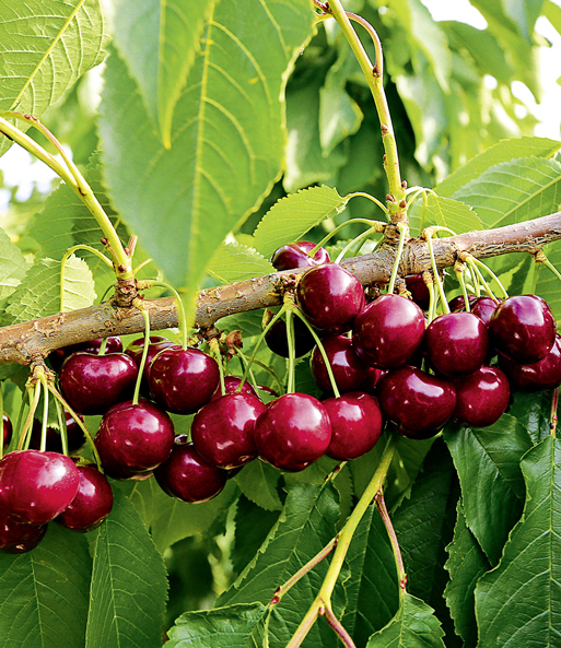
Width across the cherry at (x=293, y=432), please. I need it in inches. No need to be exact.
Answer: 1 in
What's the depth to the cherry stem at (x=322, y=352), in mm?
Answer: 293 mm
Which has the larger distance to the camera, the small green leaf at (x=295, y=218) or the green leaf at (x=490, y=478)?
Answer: the small green leaf
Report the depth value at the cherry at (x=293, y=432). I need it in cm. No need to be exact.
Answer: 27 cm
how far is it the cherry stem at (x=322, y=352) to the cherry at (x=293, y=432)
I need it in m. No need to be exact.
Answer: 0.03 m
